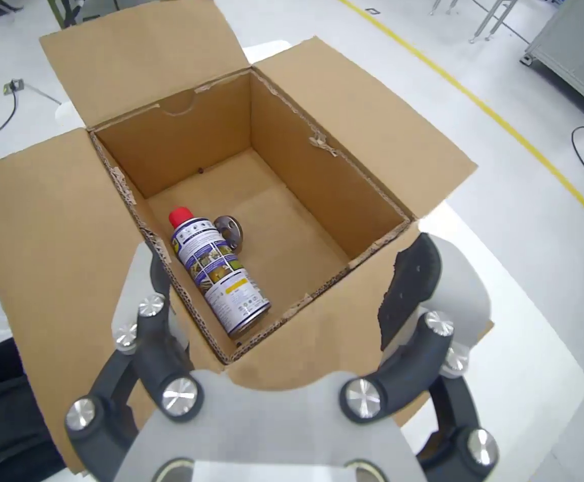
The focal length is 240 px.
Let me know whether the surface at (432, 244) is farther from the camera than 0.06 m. Yes.
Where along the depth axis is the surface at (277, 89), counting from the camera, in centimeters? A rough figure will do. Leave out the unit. 32
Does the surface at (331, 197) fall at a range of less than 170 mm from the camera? No.
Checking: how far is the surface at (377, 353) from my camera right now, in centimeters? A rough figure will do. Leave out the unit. 21
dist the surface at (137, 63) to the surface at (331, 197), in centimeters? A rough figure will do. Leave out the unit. 30
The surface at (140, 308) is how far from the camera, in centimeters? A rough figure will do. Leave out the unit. 8
